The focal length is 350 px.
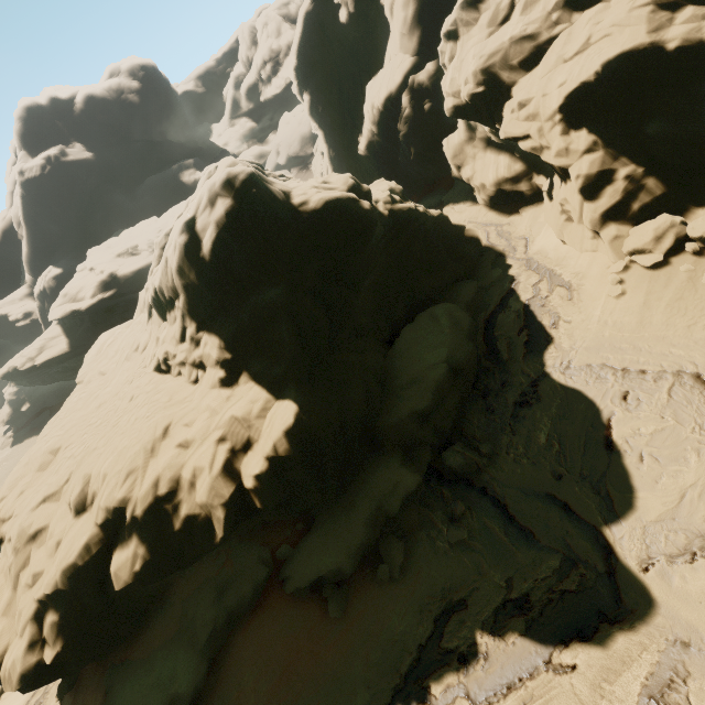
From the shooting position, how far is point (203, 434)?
10984mm

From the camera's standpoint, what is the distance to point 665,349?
36.3 ft

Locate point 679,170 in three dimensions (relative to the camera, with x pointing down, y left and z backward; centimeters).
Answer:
(-648, -1161, -1253)

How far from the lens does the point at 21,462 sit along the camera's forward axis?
1691 cm

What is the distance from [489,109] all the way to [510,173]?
5.49 m

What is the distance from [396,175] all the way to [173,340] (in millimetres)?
29858

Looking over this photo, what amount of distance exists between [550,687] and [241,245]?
1328 cm

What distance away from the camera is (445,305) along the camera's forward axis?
1596 centimetres

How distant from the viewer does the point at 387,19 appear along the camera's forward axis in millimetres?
28594

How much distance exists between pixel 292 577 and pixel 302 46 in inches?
1739

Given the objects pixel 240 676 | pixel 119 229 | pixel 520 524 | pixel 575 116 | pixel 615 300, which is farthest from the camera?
pixel 119 229

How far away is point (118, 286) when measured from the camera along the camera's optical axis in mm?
43219

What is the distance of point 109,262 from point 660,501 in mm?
55552

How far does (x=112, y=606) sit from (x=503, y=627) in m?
12.6

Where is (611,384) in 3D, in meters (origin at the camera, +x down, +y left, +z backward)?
(1.03, -8.23, -11.18)

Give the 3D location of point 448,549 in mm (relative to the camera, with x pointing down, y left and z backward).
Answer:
(5731, -2809, -10273)

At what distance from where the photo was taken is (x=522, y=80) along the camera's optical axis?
51.6 feet

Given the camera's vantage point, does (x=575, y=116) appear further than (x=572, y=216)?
No

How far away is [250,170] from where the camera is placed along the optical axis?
10.7 m

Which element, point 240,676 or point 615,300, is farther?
point 615,300

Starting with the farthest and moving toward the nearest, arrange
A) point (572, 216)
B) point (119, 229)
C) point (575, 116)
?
1. point (119, 229)
2. point (572, 216)
3. point (575, 116)

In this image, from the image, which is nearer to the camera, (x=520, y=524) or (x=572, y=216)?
(x=520, y=524)

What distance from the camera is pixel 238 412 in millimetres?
10891
